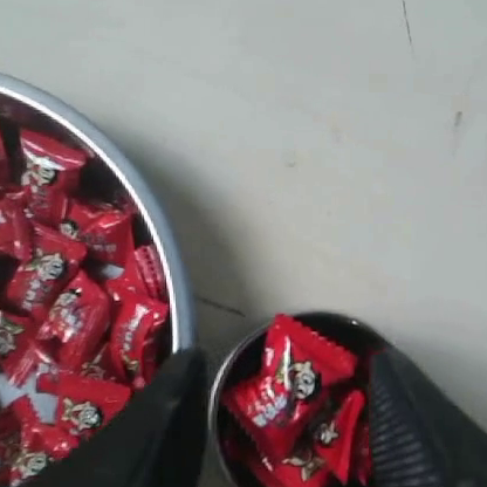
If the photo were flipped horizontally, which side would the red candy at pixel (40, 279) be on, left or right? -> Right.
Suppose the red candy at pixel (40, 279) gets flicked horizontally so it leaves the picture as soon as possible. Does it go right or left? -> Left.
